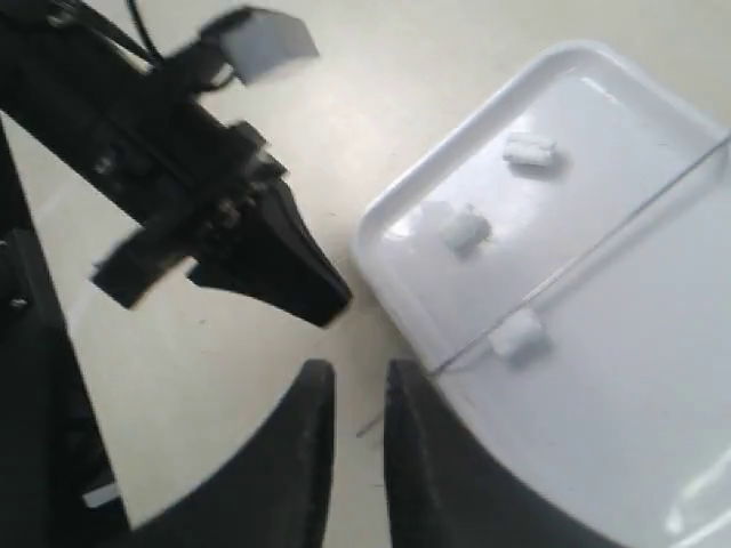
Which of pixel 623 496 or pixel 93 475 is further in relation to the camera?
pixel 93 475

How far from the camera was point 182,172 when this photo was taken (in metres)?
0.221

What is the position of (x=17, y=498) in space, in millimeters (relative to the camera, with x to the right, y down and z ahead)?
(-248, 178, 406)

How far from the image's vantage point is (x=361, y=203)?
0.385m

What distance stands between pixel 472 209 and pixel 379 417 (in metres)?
0.137

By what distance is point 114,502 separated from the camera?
40.4 centimetres

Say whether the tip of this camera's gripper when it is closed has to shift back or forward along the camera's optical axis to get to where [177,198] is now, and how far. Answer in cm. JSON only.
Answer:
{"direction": "forward", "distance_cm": 10.2}

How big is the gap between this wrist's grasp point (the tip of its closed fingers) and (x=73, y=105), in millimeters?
171

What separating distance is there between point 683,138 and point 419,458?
294 millimetres

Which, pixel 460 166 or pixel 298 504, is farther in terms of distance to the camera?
pixel 460 166

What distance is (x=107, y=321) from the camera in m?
0.452

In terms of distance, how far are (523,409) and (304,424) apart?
0.239 meters

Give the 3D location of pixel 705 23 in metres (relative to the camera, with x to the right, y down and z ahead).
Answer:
(0.193, -0.129, 0.322)

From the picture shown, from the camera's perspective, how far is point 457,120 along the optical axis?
1.225ft

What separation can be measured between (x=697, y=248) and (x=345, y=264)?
0.660 feet

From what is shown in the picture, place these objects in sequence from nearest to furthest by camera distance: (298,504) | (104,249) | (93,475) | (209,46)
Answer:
(298,504) → (209,46) → (93,475) → (104,249)

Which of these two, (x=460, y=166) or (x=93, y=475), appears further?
(x=93, y=475)

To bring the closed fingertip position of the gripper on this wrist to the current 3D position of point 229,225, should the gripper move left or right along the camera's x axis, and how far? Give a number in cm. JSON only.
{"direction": "left", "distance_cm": 5.6}

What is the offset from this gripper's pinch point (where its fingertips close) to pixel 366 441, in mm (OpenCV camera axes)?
(2, 81, 212)

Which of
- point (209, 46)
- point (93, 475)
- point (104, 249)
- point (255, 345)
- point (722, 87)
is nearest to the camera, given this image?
point (209, 46)

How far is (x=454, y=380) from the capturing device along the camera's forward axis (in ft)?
1.043

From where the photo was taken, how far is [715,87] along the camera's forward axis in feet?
1.014

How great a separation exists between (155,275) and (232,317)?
0.189 metres

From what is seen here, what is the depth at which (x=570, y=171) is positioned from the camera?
32.9cm

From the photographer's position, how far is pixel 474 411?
309 millimetres

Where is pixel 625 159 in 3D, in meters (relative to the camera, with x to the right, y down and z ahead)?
(0.146, -0.051, 0.317)

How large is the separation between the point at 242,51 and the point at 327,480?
164mm
